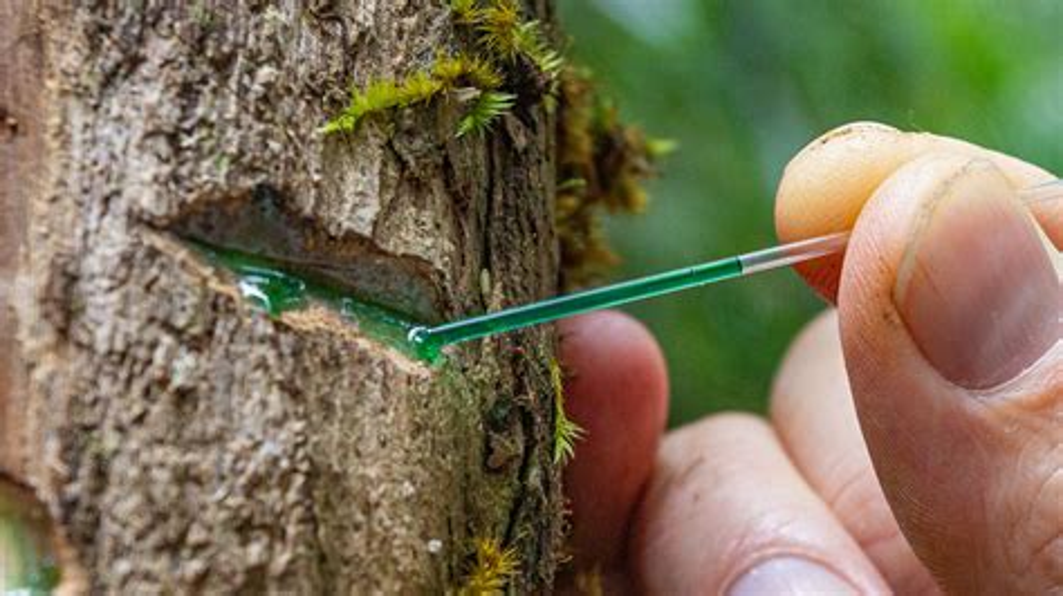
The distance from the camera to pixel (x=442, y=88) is 0.137 m.
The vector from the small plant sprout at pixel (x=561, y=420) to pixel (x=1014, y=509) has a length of 0.040 m.
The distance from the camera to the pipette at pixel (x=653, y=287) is 0.150 m.
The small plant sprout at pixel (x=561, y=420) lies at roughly 0.145 m from the camera.
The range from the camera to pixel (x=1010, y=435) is 0.143 m.
